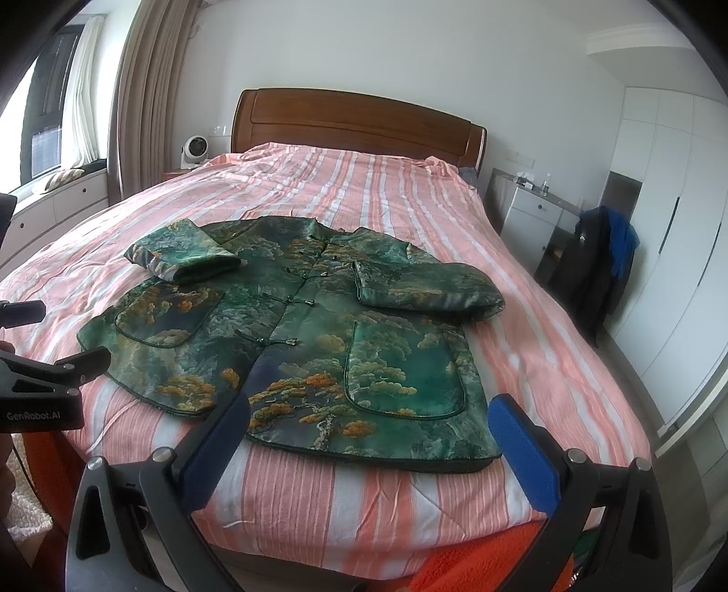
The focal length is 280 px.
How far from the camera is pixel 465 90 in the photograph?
59.24 inches

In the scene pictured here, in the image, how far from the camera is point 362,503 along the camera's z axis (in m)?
0.22

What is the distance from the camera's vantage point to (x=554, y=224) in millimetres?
1603

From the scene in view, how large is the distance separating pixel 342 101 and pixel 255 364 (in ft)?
6.49

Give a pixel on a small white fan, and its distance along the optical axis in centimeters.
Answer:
(196, 153), 165.0 centimeters

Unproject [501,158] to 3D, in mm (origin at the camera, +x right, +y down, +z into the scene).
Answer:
(1058, -1222, 1785)

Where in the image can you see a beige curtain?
(146, 92)

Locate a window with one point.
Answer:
(50,92)

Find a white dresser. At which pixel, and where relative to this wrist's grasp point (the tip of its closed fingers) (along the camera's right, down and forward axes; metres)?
[531, 215], offset (1.114, -0.706, 1.459)

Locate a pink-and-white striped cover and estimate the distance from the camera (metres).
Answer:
[401, 192], 1.371 metres

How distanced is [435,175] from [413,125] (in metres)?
0.42

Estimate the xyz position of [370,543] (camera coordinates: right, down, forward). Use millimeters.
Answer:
(3, 221, 204)

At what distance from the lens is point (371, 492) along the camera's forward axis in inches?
9.12

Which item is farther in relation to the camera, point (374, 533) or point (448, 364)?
point (448, 364)

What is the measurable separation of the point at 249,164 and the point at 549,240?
206.9 centimetres

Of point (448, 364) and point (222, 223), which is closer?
point (448, 364)

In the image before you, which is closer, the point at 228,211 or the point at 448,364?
the point at 448,364

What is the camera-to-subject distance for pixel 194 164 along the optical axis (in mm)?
1672

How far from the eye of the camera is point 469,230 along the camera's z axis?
104.9cm

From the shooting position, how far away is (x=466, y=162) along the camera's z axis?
5.682 ft

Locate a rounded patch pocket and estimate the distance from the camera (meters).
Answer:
(406, 370), 0.331 meters

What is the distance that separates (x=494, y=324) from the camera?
1.690 feet

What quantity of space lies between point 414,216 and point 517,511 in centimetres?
104.0
